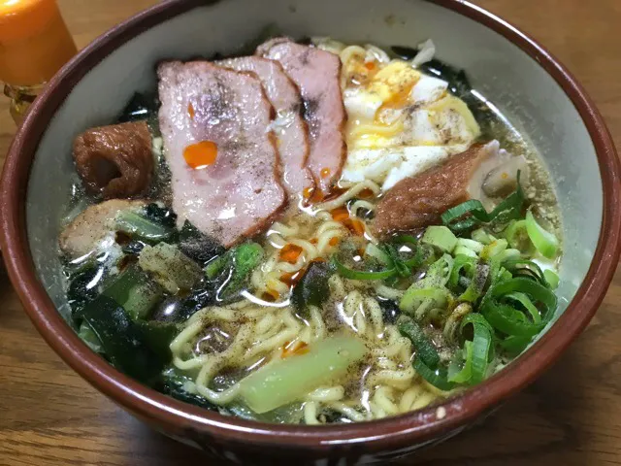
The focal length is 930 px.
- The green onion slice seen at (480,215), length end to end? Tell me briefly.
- I'd say 2.7 centimeters.
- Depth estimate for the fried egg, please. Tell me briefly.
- The fried egg sits about 33.6 centimeters away.
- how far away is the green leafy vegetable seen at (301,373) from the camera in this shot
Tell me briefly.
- Looks like 27.5 centimeters.
